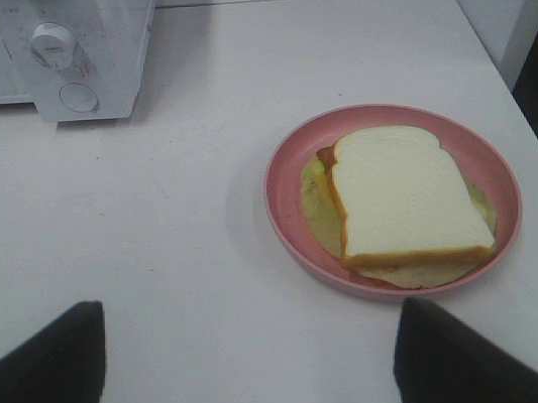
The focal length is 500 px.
Q1. Is the pink plate more than 50 centimeters wide, edge to edge? True or false?
A1. false

Q2. Please tell me whether the sandwich or the pink plate is farther from the camera. Tell me briefly.
A2. It would be the pink plate.

Q3. Estimate how far from the lens the microwave is. Tell me briefly.
A3. The microwave sits about 43.6 centimeters away.

